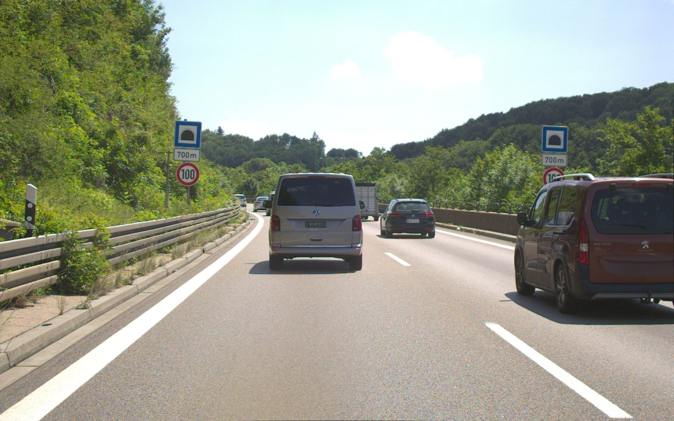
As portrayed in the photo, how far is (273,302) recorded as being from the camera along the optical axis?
16544 mm

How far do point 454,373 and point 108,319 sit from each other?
5526 millimetres

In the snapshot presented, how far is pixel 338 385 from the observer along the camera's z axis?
375 inches

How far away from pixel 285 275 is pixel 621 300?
9140mm

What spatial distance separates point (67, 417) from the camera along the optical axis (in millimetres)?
8108

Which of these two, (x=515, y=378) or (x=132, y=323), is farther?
(x=132, y=323)

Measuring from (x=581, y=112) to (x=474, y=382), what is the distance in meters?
30.0

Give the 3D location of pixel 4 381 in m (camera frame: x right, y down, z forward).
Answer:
(-2.63, 1.39, 9.60)

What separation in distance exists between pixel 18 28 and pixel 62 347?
75.1 feet

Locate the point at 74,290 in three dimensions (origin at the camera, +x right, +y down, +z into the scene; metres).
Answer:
(-3.50, 1.13, 16.21)

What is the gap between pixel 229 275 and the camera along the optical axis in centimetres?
2217

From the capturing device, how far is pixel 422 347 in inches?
472

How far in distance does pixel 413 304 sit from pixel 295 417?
8.51 m

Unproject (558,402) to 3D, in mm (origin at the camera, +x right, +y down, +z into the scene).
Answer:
(1648, 1437, 8854)

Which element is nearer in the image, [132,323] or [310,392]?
[310,392]

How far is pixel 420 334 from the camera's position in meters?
13.0

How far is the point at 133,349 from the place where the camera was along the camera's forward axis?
11561 mm

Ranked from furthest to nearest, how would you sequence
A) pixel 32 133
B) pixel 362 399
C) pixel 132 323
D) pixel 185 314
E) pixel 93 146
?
pixel 93 146 → pixel 32 133 → pixel 185 314 → pixel 132 323 → pixel 362 399

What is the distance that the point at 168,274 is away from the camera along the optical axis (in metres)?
21.0

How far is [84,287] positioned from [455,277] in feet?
26.1

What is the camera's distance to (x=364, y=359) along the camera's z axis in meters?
11.1

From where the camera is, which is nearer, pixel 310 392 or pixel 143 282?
pixel 310 392

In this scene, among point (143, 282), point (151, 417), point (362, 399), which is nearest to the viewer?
point (151, 417)
